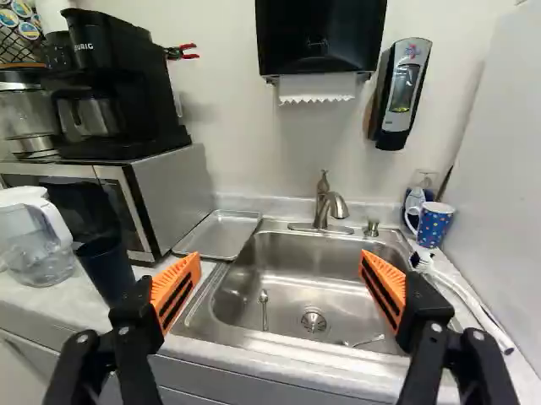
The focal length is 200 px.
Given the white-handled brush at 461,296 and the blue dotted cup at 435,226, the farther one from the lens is the blue dotted cup.
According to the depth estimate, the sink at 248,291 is 0.706 m from the camera.
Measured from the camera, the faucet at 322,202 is 0.730 m away.
